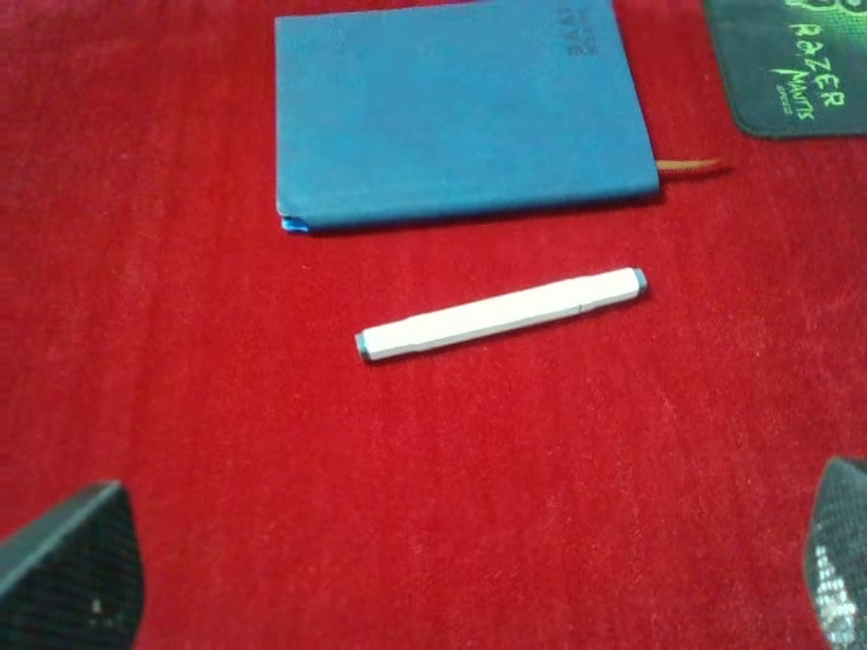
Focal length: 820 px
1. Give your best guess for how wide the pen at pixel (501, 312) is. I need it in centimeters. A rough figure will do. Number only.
2
